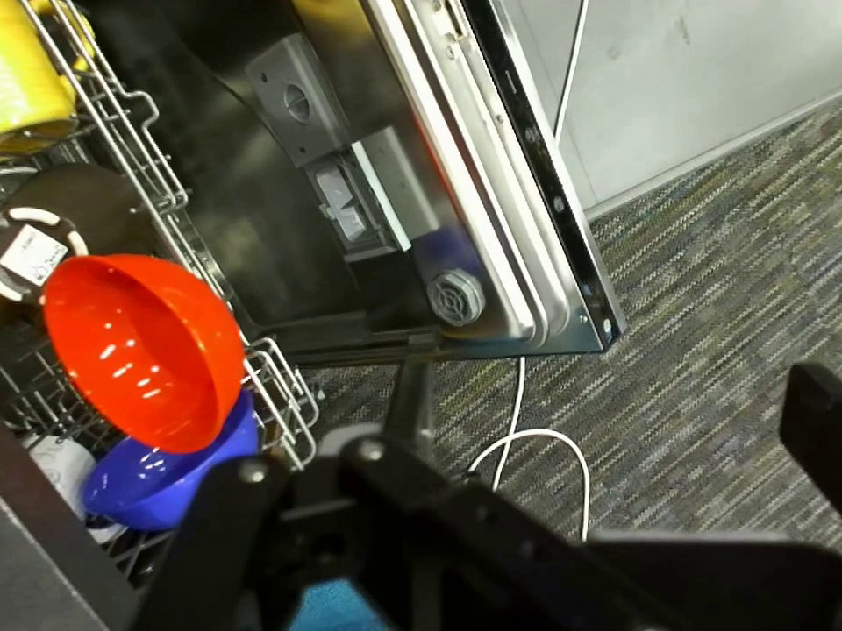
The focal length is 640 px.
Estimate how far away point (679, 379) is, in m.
1.44
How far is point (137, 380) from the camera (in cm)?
41.8
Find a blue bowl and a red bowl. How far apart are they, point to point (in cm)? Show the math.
Blue bowl: pixel (142, 485), depth ≈ 47.8 cm
Red bowl: pixel (146, 340), depth ≈ 42.2 cm
Difference across the image ≈ 11.5 cm
Depth difference = 47.8 - 42.2 = 5.6 cm
Total distance = √(difference across the image² + depth difference²) = √(11.5² + 5.6²) = 12.8 cm
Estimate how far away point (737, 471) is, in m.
1.55
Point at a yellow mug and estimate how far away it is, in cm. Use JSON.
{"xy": [2, 97], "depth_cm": 40.9}
